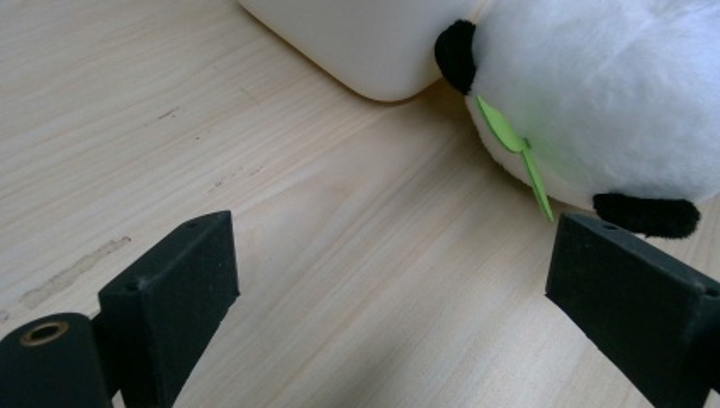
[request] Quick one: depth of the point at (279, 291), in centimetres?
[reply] 16.5
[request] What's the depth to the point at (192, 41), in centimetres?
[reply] 24.4
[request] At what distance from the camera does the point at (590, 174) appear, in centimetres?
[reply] 14.5
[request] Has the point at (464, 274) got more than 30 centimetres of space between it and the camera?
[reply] no
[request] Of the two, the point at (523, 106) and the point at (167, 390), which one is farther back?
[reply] point at (523, 106)
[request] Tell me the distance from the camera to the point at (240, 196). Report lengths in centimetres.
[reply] 18.8
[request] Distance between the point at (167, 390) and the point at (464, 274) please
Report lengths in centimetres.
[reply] 14.1
